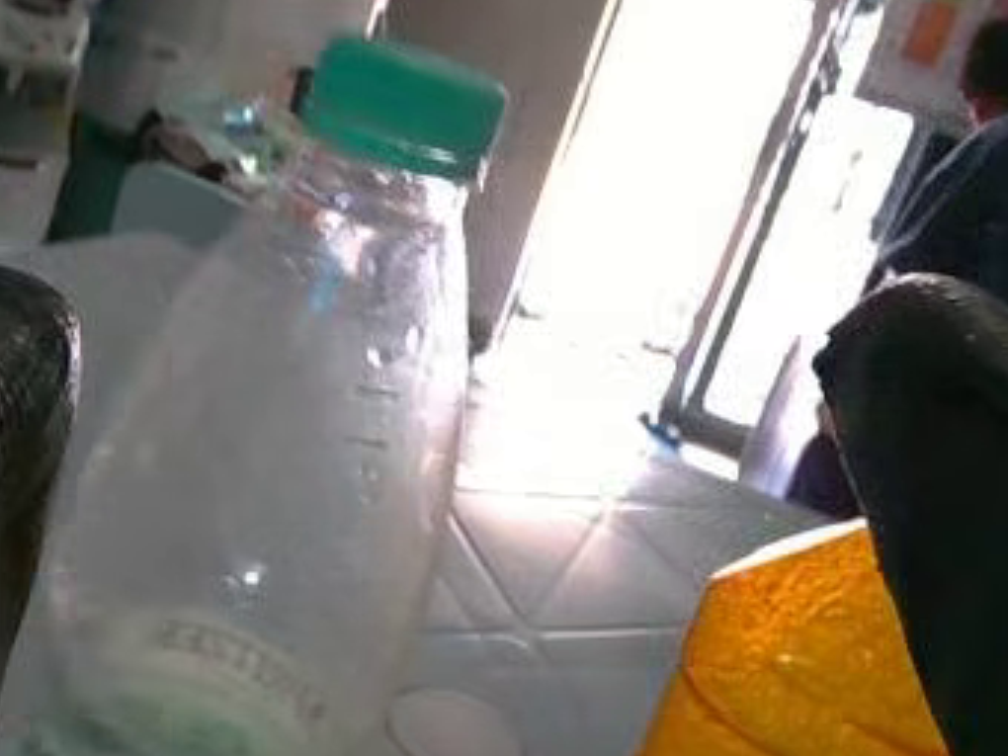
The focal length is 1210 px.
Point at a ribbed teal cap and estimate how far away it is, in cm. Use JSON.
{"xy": [398, 108], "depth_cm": 17.9}
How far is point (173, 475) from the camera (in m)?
0.192
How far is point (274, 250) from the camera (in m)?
0.188
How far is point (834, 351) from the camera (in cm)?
10.3
